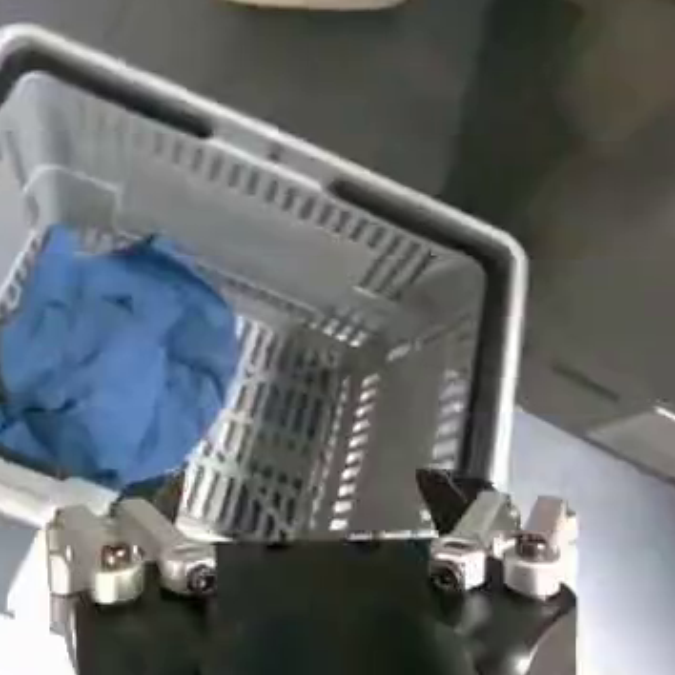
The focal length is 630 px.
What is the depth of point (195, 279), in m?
0.57
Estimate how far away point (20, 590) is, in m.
0.50
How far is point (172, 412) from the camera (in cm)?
54.0
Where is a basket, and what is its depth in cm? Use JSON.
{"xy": [368, 281], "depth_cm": 55.3}
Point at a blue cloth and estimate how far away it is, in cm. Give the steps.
Location: (153, 317)
Endpoints: (7, 321), (224, 393)
Size in pixels = √((224 − 7)² + (393 − 321)²) = 229 px
True size ≈ 19.5 cm
Distance from the camera = focal length × true size / size in pixels = 630 × 19.5 / 229 = 53.6 cm
